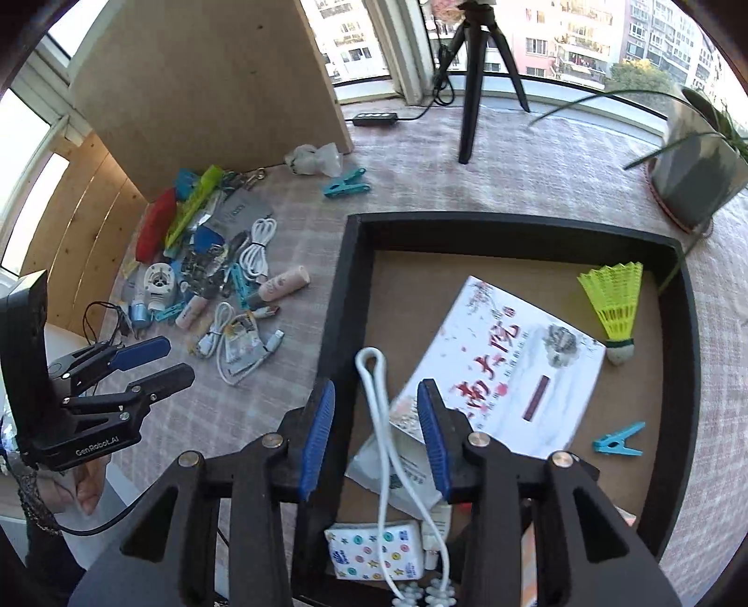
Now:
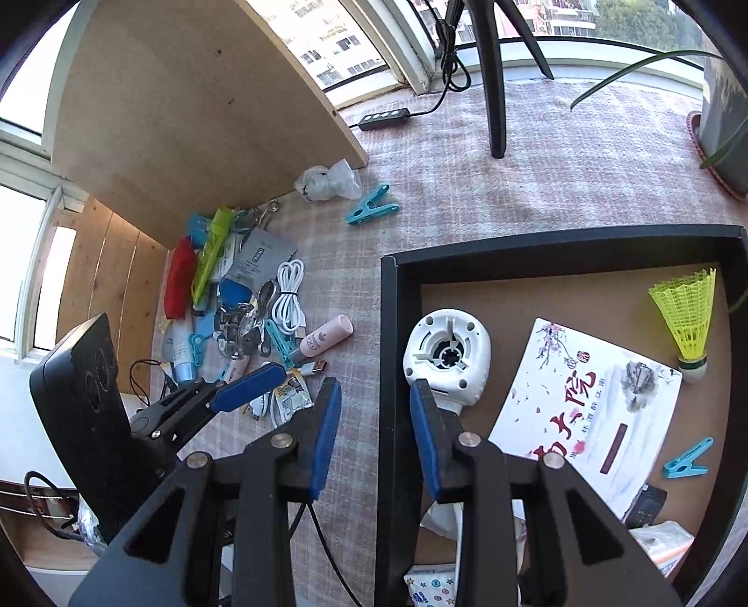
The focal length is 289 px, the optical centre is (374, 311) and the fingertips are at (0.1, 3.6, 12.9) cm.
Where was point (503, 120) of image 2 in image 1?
[472, 131]
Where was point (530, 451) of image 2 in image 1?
[454, 385]
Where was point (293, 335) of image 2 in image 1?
[255, 280]
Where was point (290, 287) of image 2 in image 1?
[261, 240]
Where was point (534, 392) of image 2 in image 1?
[461, 333]
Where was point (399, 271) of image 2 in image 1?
[361, 228]
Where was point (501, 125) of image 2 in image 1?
[470, 135]
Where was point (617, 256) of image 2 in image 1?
[552, 245]
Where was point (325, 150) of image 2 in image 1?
[319, 132]
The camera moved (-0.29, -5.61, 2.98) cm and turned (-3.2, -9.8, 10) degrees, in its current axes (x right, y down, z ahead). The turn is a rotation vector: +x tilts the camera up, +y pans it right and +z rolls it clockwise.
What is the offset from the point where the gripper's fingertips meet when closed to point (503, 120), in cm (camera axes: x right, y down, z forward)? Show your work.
In image 1: (472, 131)
Lens distortion: large, but it has little effect on this depth
Corrected for the turn = (472, 131) rotated by (3.2, 9.8, -10) degrees = (497, 73)
Shift in y = 73 - 120 = -47 px
Pixels from centre = 73 - 311 = -238 px
Depth = (focal length * move down - pixels from centre * move ahead) / shift = (289 * (-5.61) - (-238) * 2.98) / (-47) = (-1621.29 - (-709.24)) / (-47) = -912.05 / (-47) = 19.4 cm
Right of the camera: about 11.4 cm
Down from the camera: about -16.8 cm
Offset = (right, down, depth) - fingertips = (11.4, -16.8, 19.4) - (0.1, 3.6, 12.9) = (11.3, -20.4, 6.5) cm
Would closing now pinch that exact spot? no
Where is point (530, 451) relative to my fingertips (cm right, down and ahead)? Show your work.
In image 1: (454, 385)
Lens distortion: too large to triangulate
Depth by eye: about 13.8 cm
Right of the camera: about 9.3 cm
Down from the camera: about 8.3 cm
Offset = (right, down, depth) - fingertips = (9.3, 8.3, 13.8) - (0.1, 3.6, 12.9) = (9.2, 4.7, 0.9) cm
Would closing now pinch that exact spot? no
